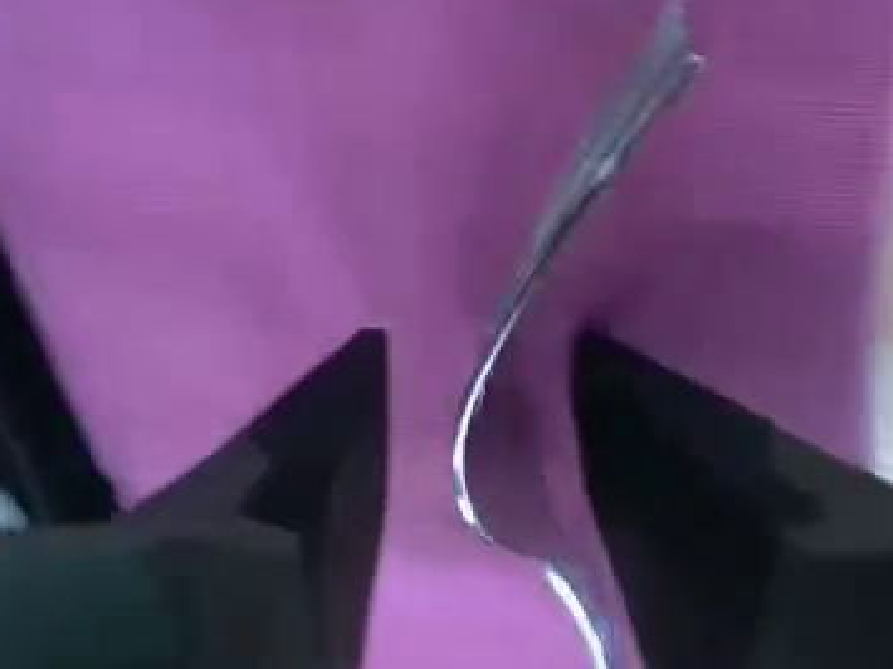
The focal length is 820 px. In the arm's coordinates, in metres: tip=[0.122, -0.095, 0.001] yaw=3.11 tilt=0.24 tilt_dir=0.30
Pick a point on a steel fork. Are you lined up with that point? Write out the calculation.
Steel fork: at (577, 212)
Where the gripper would land: (499, 358)
Gap right in the picture ≈ 0.009 m
Gap up in the picture ≈ 0.023 m
Picture right, in the arm's axes = (cos(yaw), sin(yaw)) = (cos(3.11), sin(3.11)) = (-1.000, 0.032)
Picture up, in the arm's axes = (-sin(yaw), cos(yaw)) = (-0.032, -1.000)
Move = gap right × picture right + gap up × picture up = 0.009 × (-1.000, 0.032) + 0.023 × (-0.032, -1.000) = (-0.010, -0.023) m
Target = tip + move = (0.122, -0.095) + (-0.010, -0.023) = (0.112, -0.118) m
Distance to move = √((-0.010)² + (-0.023)²) = 0.025 m
Lined up (within 0.02 m)? 0.025 ≥ 0.02, so no
